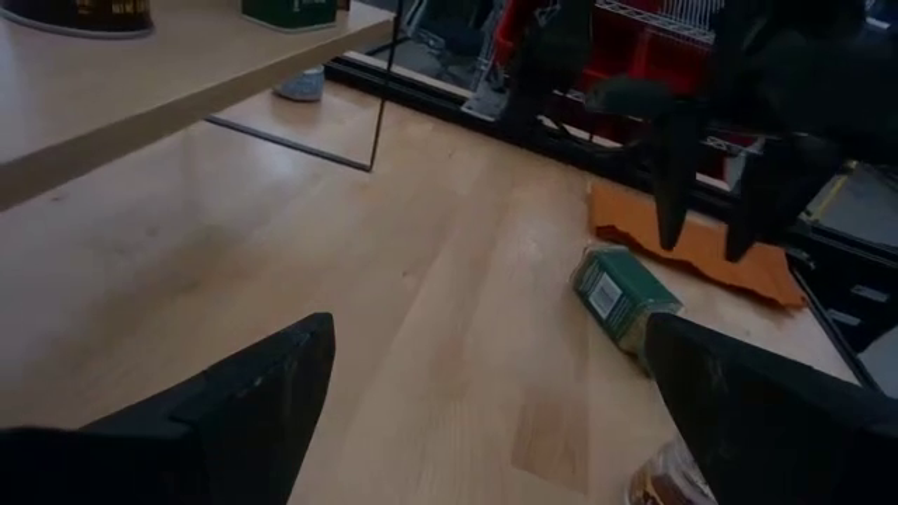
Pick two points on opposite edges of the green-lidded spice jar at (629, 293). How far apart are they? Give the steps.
Physical size ≈ 5.5 cm
Edges: (599, 323), (651, 273)
Apparent size = sqrt((651 - 599)^2 + (323 - 273)^2) = 72 px
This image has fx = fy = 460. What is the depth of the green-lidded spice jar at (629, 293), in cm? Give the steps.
Distance from the camera = focal length * physical size / apparent size = 460 * 5.5 / 72 = 35.1 cm
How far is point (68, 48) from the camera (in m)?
0.16
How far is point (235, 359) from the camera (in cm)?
8.0
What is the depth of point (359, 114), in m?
0.58
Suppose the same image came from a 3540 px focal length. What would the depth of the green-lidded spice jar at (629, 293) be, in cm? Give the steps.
Distance from the camera = focal length * physical size / apparent size = 3540 * 5.5 / 72 = 270.4 cm
